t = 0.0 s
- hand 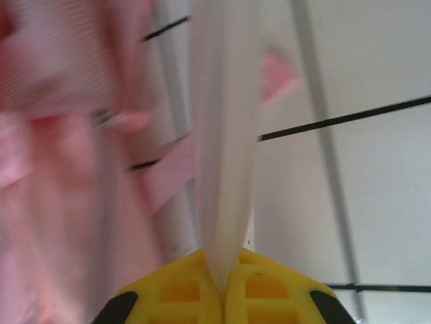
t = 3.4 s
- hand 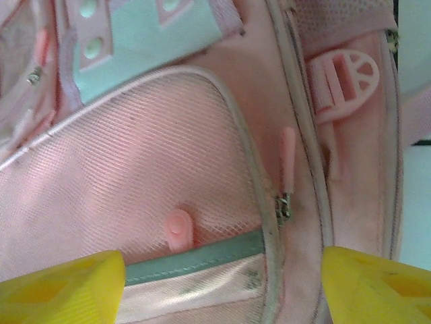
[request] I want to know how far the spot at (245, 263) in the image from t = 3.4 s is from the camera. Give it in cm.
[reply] 10.5
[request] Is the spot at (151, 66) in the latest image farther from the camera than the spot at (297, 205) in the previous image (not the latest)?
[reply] No
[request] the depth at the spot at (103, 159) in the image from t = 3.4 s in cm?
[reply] 14.3
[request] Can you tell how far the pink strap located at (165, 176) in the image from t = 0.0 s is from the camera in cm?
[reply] 21.3
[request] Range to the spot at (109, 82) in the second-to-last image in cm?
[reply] 19.9
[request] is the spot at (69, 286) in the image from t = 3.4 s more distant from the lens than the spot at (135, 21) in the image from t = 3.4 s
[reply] No
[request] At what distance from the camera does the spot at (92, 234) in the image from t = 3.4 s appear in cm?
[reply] 14.2
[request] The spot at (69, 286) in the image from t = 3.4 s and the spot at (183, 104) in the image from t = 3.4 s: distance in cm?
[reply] 8.6
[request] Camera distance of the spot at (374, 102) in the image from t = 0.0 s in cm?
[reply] 14.9
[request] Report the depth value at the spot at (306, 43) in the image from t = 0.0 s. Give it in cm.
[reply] 16.3
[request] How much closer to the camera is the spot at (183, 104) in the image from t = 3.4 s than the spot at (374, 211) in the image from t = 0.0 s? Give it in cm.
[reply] 2.8
